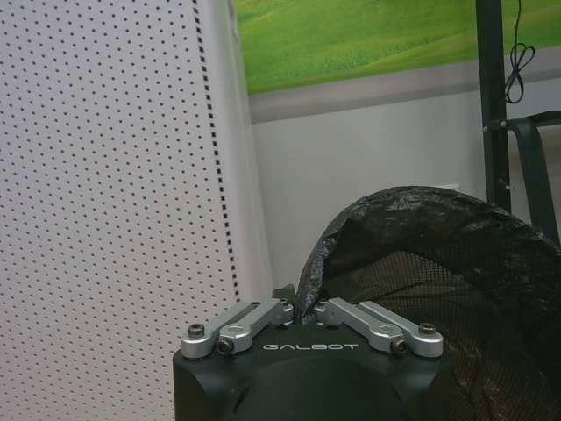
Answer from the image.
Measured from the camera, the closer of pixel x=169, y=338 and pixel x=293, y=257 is pixel x=169, y=338.
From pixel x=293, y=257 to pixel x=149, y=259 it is 0.581 m.
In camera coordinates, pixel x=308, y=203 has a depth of 1.042 m.
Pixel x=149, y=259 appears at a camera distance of 0.547 m.
